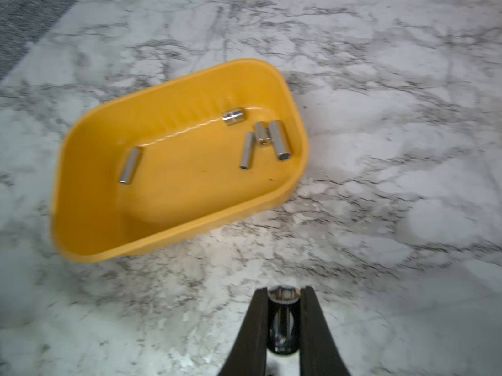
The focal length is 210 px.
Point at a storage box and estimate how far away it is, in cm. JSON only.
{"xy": [93, 227], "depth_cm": 21.7}
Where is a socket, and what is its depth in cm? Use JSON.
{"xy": [281, 317], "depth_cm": 7.5}
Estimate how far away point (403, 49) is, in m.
0.307
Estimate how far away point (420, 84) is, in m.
0.283
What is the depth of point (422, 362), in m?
0.179
